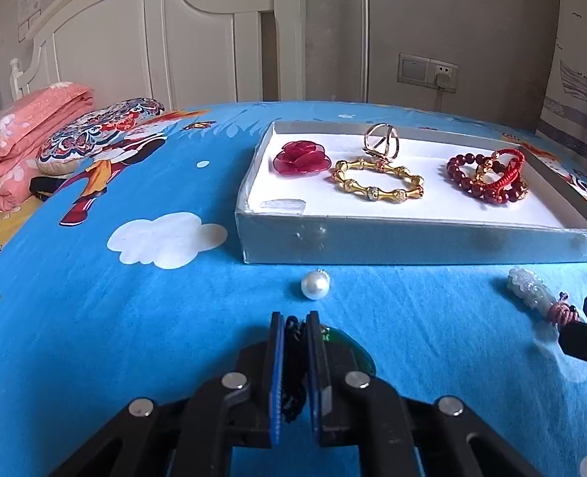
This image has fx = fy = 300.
[request] What's the as-the-crow-flies distance from the surface at x=471, y=106 to the surface at x=420, y=367?
[reply] 87 cm
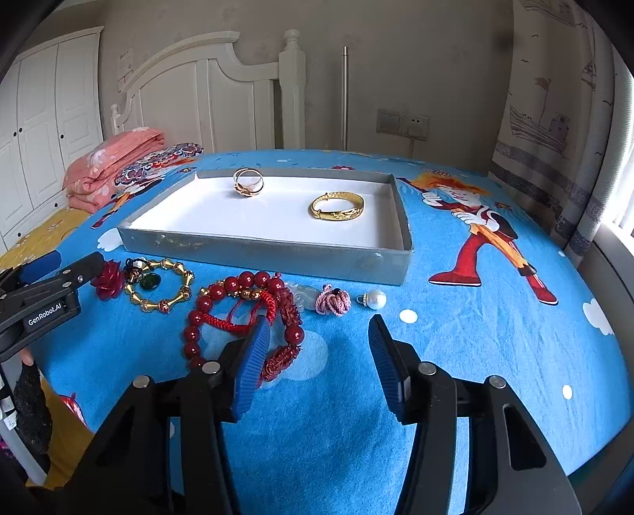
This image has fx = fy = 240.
[request] What's the as-the-crow-flies distance from the surface at x=335, y=155 to the surface at x=519, y=291?
[reply] 42 cm
